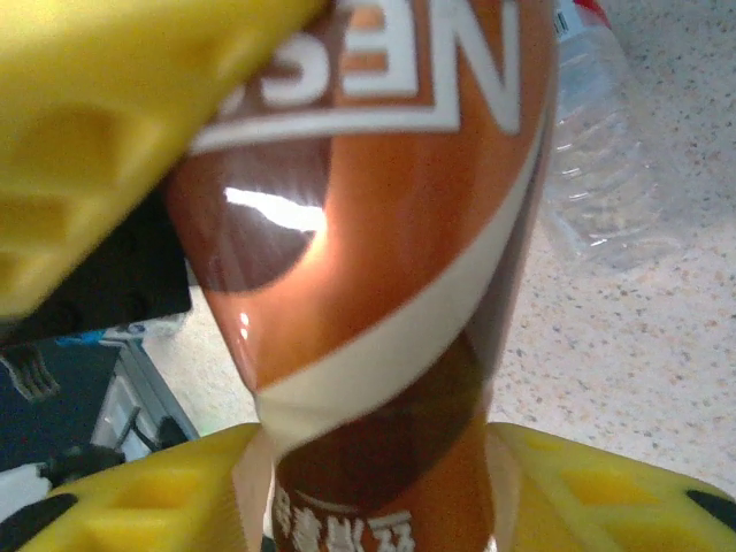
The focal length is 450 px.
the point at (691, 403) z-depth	21.1 cm
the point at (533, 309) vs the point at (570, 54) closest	the point at (570, 54)
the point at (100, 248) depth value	9.8 cm
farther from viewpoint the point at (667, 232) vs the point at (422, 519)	the point at (667, 232)
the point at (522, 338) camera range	27.3 cm
